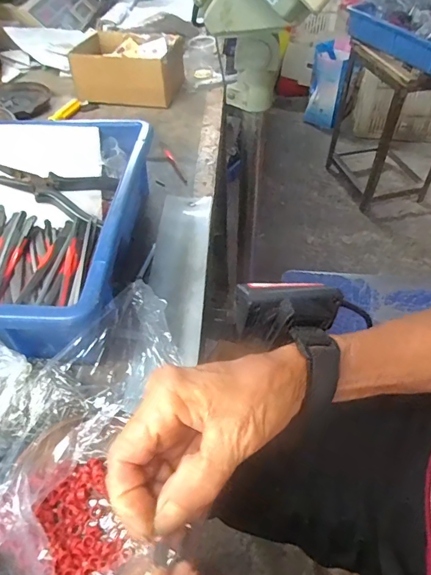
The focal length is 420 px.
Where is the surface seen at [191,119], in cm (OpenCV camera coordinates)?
(-3.5, -25.0, 62.1)

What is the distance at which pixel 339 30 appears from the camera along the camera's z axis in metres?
2.12

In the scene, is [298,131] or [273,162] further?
[298,131]

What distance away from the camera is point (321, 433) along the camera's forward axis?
0.38 meters

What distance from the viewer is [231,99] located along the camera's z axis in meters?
0.61

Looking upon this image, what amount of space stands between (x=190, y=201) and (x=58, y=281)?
196mm

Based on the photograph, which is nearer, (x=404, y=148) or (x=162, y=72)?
(x=162, y=72)

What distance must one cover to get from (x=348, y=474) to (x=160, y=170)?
1.290 feet

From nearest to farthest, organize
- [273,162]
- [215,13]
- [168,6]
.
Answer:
1. [215,13]
2. [168,6]
3. [273,162]

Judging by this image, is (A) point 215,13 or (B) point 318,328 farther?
(A) point 215,13

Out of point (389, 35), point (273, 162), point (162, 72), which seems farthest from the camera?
point (273, 162)

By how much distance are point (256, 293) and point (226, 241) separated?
2.501 ft

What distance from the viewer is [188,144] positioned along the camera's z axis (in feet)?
1.86

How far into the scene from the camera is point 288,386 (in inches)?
8.95

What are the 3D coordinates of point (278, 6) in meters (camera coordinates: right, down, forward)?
(0.063, -0.283, 0.421)

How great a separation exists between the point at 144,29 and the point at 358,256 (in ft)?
3.07

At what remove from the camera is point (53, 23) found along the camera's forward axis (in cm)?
81.5

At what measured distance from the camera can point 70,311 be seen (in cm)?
27.6

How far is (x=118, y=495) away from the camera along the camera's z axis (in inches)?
7.74

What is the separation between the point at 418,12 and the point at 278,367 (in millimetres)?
1486

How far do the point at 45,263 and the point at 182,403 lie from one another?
19.7cm

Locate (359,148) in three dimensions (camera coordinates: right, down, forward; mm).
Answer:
(607, -584, 1760)

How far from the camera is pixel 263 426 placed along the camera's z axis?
0.678 feet
